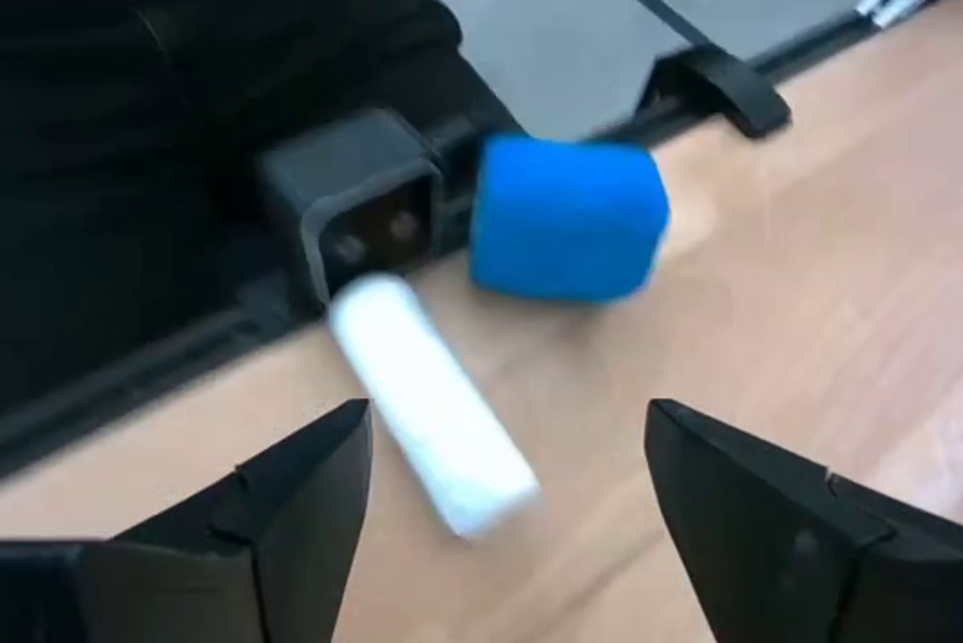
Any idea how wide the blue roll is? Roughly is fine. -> ~0.06 metres
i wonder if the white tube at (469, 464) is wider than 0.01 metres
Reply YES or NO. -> YES
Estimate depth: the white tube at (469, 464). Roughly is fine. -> ~0.14 metres
